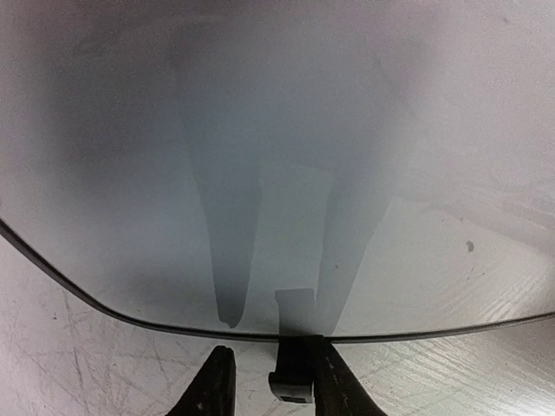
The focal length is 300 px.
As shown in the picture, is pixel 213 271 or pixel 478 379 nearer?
pixel 213 271

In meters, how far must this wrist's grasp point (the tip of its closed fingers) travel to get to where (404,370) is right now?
0.06

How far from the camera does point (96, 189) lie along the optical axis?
61 millimetres

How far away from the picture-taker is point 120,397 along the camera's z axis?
0.12m

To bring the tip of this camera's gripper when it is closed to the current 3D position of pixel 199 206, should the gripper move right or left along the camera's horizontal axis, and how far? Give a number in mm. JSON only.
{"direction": "left", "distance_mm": 17}

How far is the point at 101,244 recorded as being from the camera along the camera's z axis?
7.6 centimetres

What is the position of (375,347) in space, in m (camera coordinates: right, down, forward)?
(0.045, 0.060, 0.114)

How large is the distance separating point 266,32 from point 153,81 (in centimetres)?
2.0

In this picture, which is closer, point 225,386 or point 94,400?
point 225,386

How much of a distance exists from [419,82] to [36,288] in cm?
19.7

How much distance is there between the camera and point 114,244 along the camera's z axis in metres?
0.07

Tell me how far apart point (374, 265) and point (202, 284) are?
0.158 feet

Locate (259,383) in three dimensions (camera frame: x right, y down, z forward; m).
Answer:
(-0.005, 0.077, 0.118)

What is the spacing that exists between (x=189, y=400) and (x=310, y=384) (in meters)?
0.04

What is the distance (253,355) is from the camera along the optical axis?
11.9 cm

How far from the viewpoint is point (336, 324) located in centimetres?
9.2

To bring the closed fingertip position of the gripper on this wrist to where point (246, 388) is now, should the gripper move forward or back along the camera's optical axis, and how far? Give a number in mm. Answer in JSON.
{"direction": "forward", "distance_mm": 24}

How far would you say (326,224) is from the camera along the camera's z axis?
0.06m

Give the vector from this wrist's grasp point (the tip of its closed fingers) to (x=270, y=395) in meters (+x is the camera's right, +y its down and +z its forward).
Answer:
(-0.003, 0.032, 0.023)

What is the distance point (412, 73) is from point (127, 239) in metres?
0.07

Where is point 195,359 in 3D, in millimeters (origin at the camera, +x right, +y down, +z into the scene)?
(-34, 68, 121)

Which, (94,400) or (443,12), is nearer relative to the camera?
(443,12)

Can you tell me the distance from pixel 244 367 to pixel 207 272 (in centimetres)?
6.6

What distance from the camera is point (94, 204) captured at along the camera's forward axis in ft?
0.21

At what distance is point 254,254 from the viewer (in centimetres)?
7.0

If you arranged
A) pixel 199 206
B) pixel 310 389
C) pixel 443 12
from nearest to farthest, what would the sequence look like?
pixel 443 12 < pixel 199 206 < pixel 310 389

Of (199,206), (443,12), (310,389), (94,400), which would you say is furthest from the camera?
(94,400)
